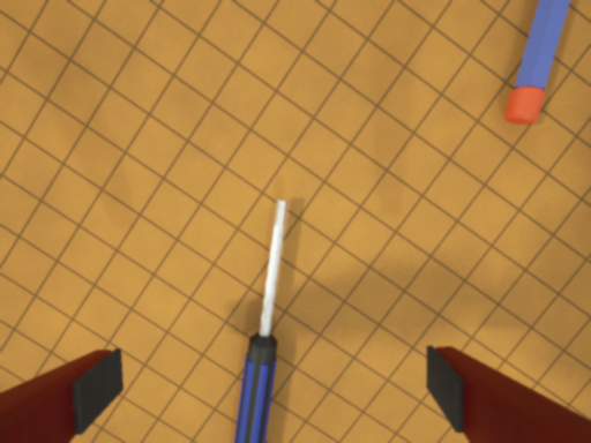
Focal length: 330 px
**Question:** Report the depth value at the screwdriver. Measure in metres. Leave out the unit.
**Answer:** 0.131

**Question:** Quick check: fingertips to the spot at (241, 158), along the approach axis, how far in metres? Leave out the unit.
**Answer:** 0.034

**Question:** How far across, left or right, is the spot at (131, 440) from the jaws in metres? Leave out the unit. Use signs: + is left.
**Answer:** +0.067

**Question:** which direction should the robot hand go, and how much, to face the spot at (331, 241) straight on
Measure in metres. Leave out the unit. Positive means left and up.
**Answer:** -0.022, +0.035

**Question:** Where do I need to move, side to side and up and down, to be pointing at the spot at (241, 158) in metres? Leave out the unit. Count left and up as positive.
**Answer:** +0.015, +0.069

